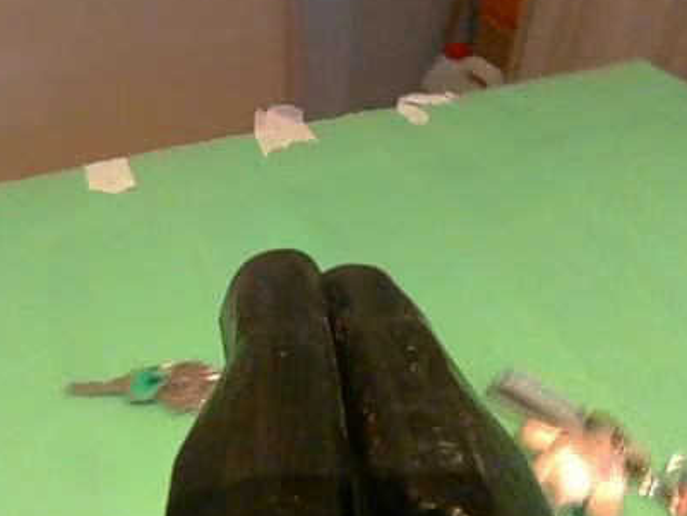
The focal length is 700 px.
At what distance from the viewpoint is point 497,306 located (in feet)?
1.297

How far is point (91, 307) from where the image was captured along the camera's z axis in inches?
14.65

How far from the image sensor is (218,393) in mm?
67

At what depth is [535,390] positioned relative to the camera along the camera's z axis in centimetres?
33.9

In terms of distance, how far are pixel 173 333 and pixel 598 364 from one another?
217 mm

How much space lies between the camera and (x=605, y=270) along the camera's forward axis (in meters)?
0.427

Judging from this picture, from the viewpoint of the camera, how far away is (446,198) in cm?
47.8

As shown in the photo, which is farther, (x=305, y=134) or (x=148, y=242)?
(x=305, y=134)

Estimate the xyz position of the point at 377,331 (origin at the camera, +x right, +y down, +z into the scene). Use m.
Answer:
(0.003, 0.008, 0.075)

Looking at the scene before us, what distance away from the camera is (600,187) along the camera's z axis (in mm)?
499

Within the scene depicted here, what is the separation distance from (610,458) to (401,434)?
0.272 meters

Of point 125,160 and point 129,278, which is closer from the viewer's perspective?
point 129,278

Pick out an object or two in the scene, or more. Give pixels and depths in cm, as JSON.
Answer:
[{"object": "teal-headed key", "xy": [148, 383], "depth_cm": 33.0}]

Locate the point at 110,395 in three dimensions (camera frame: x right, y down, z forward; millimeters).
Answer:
(-113, 66, 325)

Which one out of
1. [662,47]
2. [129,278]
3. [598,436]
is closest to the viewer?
[598,436]

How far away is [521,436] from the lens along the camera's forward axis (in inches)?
12.41

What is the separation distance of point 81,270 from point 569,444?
0.906 ft
